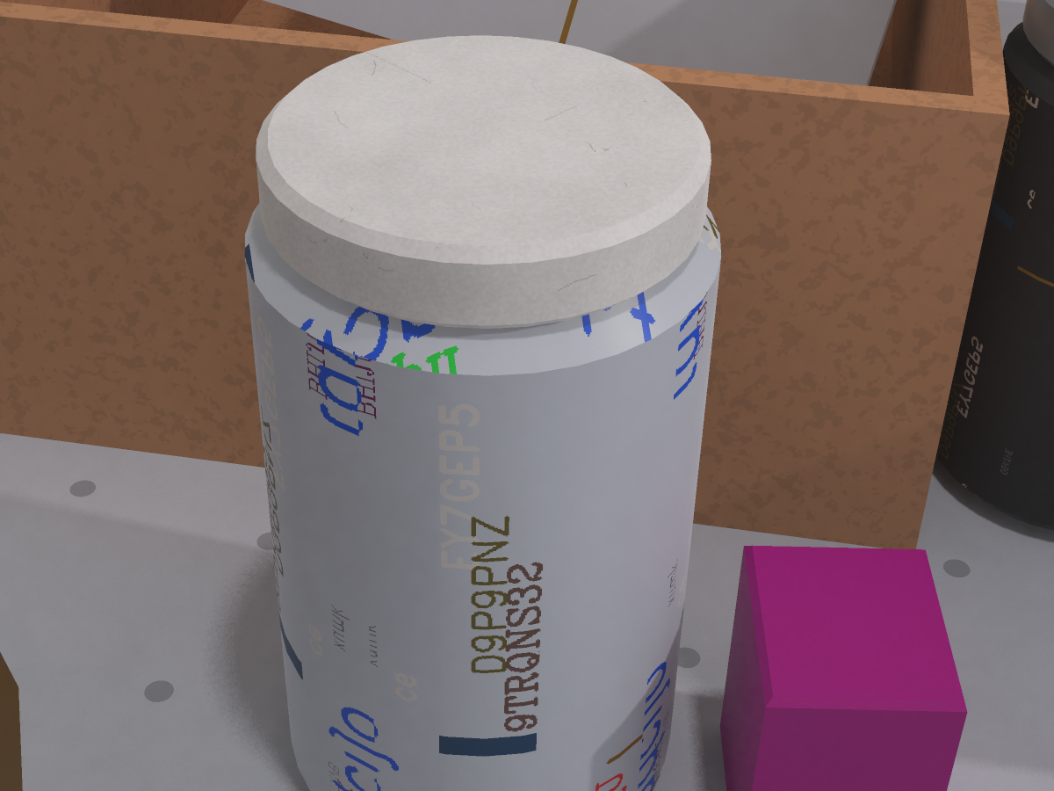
Which one is deeper in the image, the spot at pixel [213, 155] or the block seen at [839, 674]? -> the spot at pixel [213, 155]
Let me know whether the jar seen at [481, 410] is farther from the camera than 0.45 m. -> no
Which is the more faraway one, the spot at pixel [809, 111] or the spot at pixel [697, 519]? -> the spot at pixel [697, 519]
How far does the spot at pixel [614, 372] lie from the point of view of this shot? -> roughly 0.264 m
